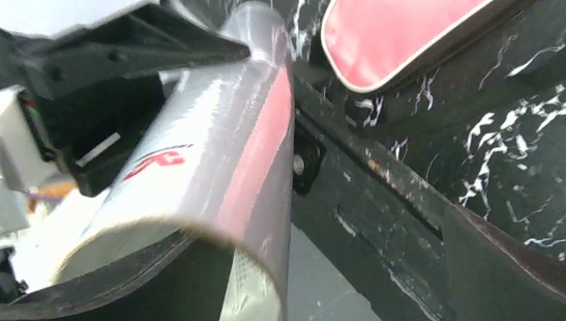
Along the camera's viewing axis, the spot at pixel (449, 289) is 15.1 in out.
Relative to the camera, the spot at pixel (70, 219) sits at a depth of 18.7 in.
The spot at pixel (516, 287) lies at roughly 3.2 in from the camera.
The distance between the lens and the spot at pixel (397, 190) is 16.3 in.
The camera depth at the spot at pixel (283, 233) is 6.0 in.
Measured point to point, the spot at pixel (400, 24) and the spot at pixel (449, 289) are 9.2 in apart.
